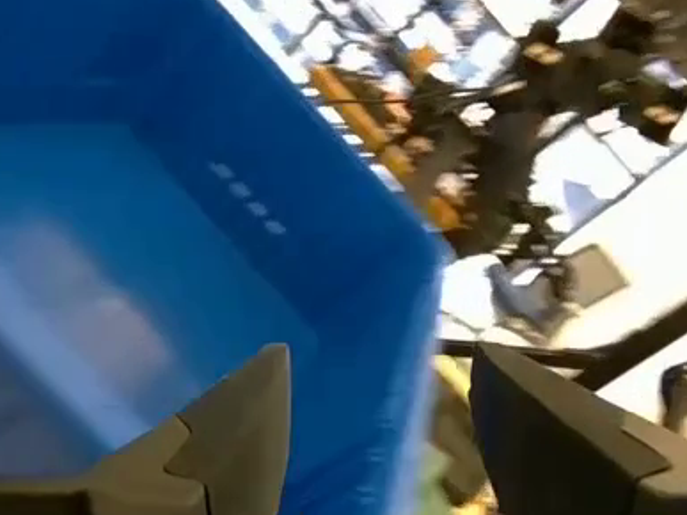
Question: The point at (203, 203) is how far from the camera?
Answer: 726 mm.

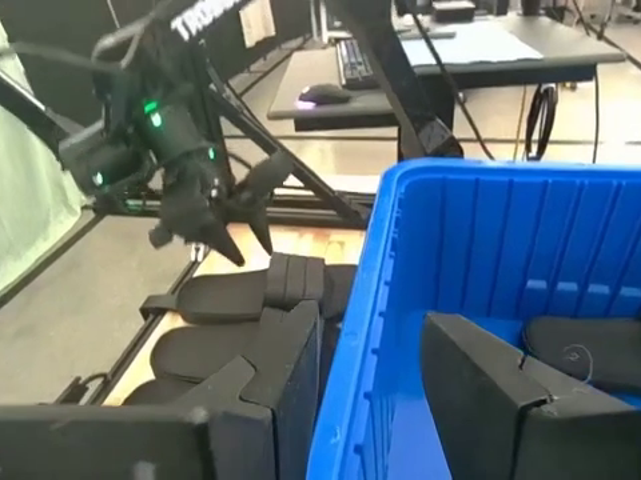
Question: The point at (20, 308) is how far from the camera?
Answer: 1921 mm.

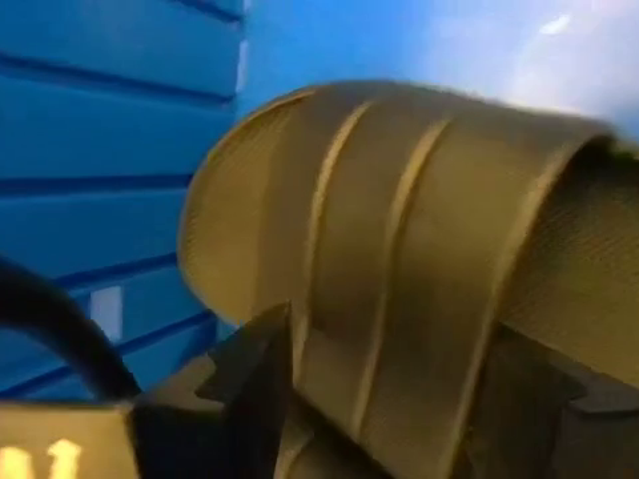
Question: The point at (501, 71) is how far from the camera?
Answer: 130 mm.

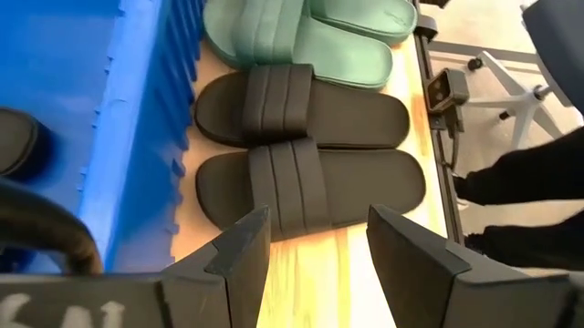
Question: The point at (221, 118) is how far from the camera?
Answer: 338 mm.

